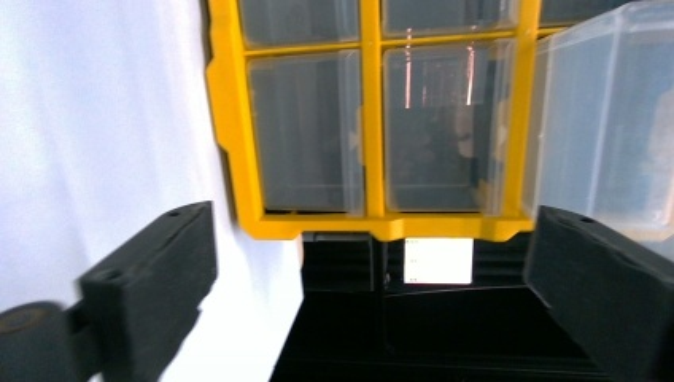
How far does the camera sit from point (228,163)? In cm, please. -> The distance from the camera to point (228,163) is 26.7 centimetres.
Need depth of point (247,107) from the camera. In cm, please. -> The distance from the camera to point (247,107) is 24.5 centimetres.
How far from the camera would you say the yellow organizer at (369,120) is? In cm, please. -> In this image, the depth of the yellow organizer at (369,120) is roughly 23.6 centimetres.
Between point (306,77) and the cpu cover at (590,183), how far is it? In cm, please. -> I'd need a view that shows the cpu cover, and this one doesn't.
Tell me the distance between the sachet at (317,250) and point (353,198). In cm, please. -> This image doesn't seem to have a sachet in it.
